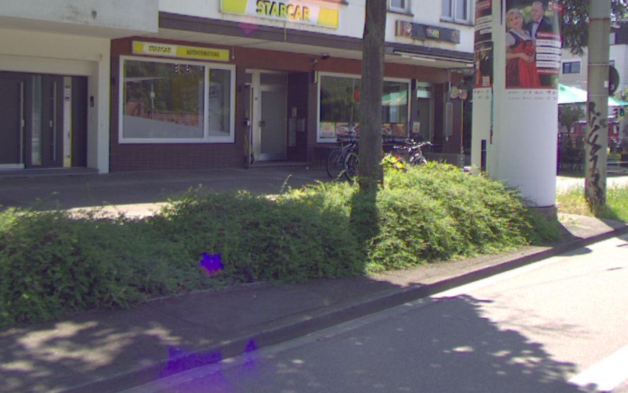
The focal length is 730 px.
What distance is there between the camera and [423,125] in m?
26.9

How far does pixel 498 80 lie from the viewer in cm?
1256

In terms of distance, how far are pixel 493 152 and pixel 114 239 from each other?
803 cm

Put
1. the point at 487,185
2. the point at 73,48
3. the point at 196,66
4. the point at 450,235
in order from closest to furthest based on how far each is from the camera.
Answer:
the point at 450,235 < the point at 487,185 < the point at 73,48 < the point at 196,66

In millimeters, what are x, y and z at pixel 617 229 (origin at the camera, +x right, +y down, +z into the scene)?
(4773, 478, 12393)

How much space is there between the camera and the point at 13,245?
5.49m

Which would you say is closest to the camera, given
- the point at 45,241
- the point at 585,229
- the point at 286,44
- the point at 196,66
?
the point at 45,241

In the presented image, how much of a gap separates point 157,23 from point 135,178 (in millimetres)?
3309

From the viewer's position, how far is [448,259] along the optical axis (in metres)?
8.85

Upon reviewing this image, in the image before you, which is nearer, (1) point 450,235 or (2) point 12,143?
(1) point 450,235

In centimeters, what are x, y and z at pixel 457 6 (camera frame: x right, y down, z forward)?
(437, -564, 2290)

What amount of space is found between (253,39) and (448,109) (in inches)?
411

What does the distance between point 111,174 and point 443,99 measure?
1377cm

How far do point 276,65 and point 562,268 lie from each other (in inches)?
490

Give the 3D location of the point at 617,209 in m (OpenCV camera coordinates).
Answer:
(5.42, 0.19, 14.06)

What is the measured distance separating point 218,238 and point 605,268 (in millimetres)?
4735

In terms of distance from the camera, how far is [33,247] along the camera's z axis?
18.6 feet

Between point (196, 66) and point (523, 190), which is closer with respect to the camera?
point (523, 190)

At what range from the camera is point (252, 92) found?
20827 mm

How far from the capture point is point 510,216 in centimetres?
1048

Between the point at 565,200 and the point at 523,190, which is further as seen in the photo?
the point at 565,200

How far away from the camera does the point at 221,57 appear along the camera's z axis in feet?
61.2

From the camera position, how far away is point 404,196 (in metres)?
9.03
